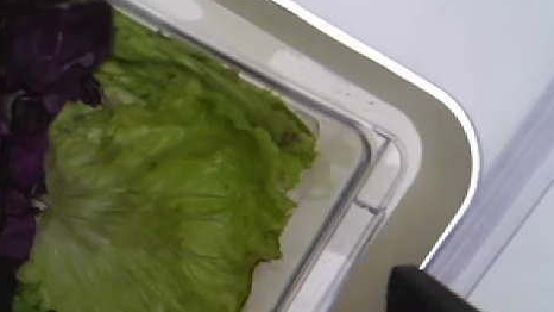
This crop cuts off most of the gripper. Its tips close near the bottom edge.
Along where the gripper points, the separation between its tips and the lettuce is 6.2 centimeters.
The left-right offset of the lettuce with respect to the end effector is 1.1 centimeters left.
